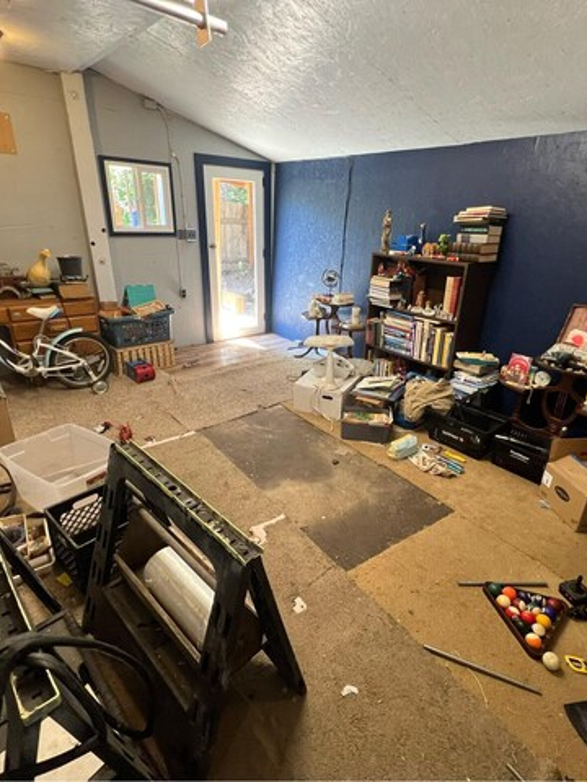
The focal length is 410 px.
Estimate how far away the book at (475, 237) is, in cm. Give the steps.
Edge pixels: (456, 237), (501, 236)
Real size ≈ 30.6 cm
Apparent size = √((501 − 456)² + (237 − 236)²) = 45 px
Depth = focal length × real size / apparent size = 410 × 30.6 / 45 = 278.8 cm
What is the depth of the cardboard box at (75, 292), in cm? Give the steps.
Edge pixels: (56, 291), (93, 289)
Real size ≈ 31.3 cm
Apparent size = √((93 − 56)² + (291 − 289)²) = 37 px
Depth = focal length × real size / apparent size = 410 × 31.3 / 37 = 346.8 cm
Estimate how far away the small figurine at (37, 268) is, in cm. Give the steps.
Edge pixels: (43, 248), (43, 287)
Real size ≈ 32.0 cm
Apparent size = 287 − 248 = 39 px
Depth = focal length × real size / apparent size = 410 × 32.0 / 39 = 336.4 cm
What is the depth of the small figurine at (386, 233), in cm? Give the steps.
Edge pixels: (388, 209), (384, 251)
Real size ≈ 34.8 cm
Apparent size = √((388 − 384)² + (251 − 209)²) = 42 px
Depth = focal length × real size / apparent size = 410 × 34.8 / 42 = 339.7 cm
